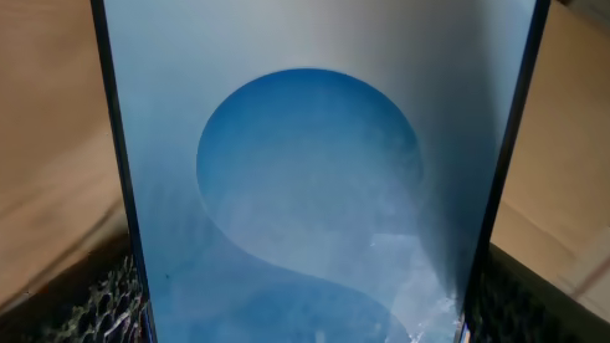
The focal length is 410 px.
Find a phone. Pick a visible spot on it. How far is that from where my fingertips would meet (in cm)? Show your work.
Where the fingertips would meet: pixel (305, 262), depth ≈ 9.5 cm
Phone: pixel (319, 24), depth ≈ 6.8 cm
Ahead = object depth − fingertip depth = 6.8 − 9.5 = -2.7 cm
Right of the fingertips ≈ 0.3 cm
Down from the fingertips ≈ -5.0 cm
Straight-line distance = √(ahead² + right² + down²) = √((-2.7)² + 0.3² + (-5.0)²) = 5.7 cm
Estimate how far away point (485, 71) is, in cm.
7.0
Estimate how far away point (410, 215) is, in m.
0.081
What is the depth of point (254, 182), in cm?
7.9
